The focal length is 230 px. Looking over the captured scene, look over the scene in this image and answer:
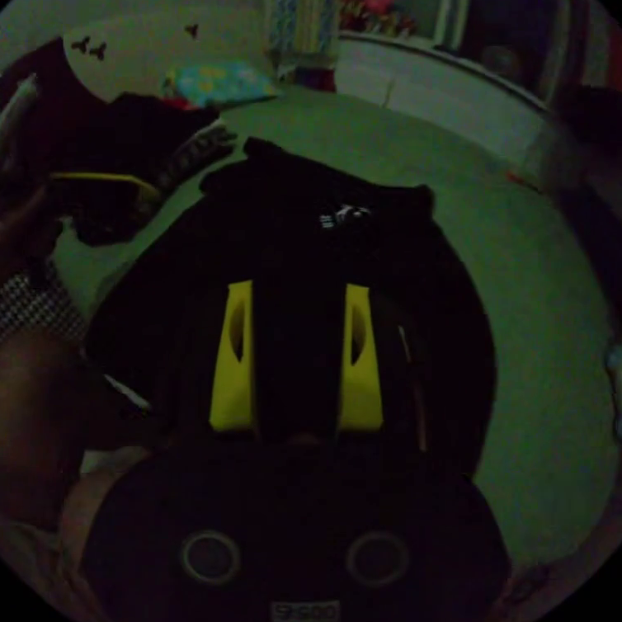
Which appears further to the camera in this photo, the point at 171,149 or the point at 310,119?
the point at 310,119

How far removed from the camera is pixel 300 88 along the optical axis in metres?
1.153

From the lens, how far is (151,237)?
0.374m

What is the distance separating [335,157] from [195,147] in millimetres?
369

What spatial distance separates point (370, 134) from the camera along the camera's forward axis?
70.1 centimetres

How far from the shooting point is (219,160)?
50.5cm

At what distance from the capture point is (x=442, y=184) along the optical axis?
0.540 m

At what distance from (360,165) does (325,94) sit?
3.793 feet

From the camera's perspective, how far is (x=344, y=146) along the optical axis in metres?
0.600

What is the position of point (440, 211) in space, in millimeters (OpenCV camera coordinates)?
(301, -224, 459)

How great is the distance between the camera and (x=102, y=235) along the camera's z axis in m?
0.346

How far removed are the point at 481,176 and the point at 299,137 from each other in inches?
27.32

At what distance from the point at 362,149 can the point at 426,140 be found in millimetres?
450

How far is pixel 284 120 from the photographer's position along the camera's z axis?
2.327ft

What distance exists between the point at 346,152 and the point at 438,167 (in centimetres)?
32.0

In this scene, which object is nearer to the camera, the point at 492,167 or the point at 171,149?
the point at 171,149

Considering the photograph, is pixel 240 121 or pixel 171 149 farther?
pixel 240 121

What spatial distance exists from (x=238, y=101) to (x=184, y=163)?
30.37 inches

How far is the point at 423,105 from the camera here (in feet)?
3.307

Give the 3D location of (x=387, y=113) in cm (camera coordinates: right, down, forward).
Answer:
(44.8, -110.2, 97.6)

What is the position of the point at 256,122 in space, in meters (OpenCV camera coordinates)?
(-0.206, -0.716, 0.689)
